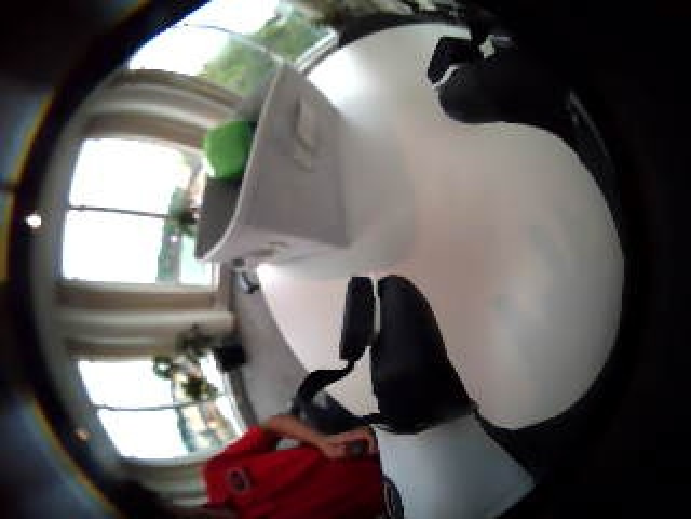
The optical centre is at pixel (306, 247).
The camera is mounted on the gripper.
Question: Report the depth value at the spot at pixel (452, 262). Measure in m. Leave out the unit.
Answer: 0.133

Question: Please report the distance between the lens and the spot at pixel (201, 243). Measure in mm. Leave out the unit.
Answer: 274

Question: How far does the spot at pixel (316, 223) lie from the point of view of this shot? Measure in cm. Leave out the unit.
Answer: 18.5

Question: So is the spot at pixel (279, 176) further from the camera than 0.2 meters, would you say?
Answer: no

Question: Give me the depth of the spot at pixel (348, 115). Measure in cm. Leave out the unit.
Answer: 24.3

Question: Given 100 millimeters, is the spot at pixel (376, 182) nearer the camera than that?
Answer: no

